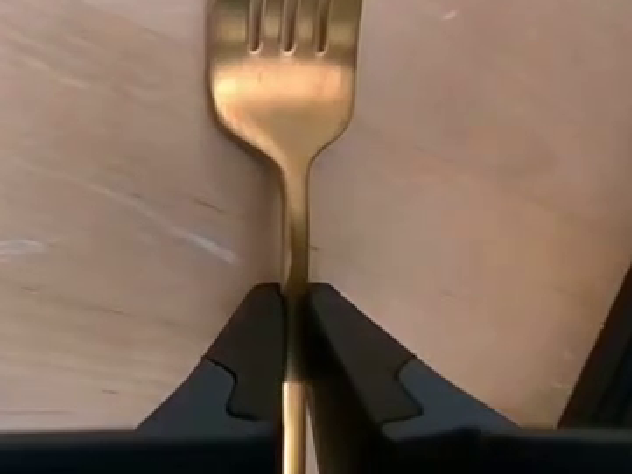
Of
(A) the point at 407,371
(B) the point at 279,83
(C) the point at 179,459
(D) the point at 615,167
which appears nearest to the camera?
(C) the point at 179,459

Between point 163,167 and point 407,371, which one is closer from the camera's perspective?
point 407,371

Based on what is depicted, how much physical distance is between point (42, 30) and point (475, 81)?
0.084 meters

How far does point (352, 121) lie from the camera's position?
0.113 metres

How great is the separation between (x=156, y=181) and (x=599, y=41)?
10.0 centimetres

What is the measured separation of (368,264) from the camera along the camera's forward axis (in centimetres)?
12.4

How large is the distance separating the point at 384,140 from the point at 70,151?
6.1 cm

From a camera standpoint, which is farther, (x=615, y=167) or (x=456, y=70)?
(x=615, y=167)

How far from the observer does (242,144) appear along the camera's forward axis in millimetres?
102

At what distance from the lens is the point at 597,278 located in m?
0.150

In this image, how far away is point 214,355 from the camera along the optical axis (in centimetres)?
7.2

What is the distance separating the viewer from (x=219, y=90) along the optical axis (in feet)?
0.317

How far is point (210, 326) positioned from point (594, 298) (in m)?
0.097

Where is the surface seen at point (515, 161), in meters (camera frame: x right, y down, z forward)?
(0.043, -0.017, 0.131)

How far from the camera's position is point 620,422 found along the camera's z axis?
0.151 metres

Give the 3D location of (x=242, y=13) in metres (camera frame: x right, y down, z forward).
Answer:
(-0.013, -0.038, 0.095)

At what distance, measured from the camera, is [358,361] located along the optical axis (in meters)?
0.074

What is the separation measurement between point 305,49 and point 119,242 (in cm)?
4.9

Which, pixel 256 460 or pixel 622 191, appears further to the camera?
pixel 622 191

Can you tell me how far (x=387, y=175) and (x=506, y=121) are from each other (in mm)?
30

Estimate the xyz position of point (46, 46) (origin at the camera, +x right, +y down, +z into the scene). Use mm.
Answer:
(-45, -32, 88)

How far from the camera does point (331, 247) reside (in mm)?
120

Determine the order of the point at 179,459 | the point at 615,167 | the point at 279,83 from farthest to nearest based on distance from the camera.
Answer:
the point at 615,167 > the point at 279,83 > the point at 179,459
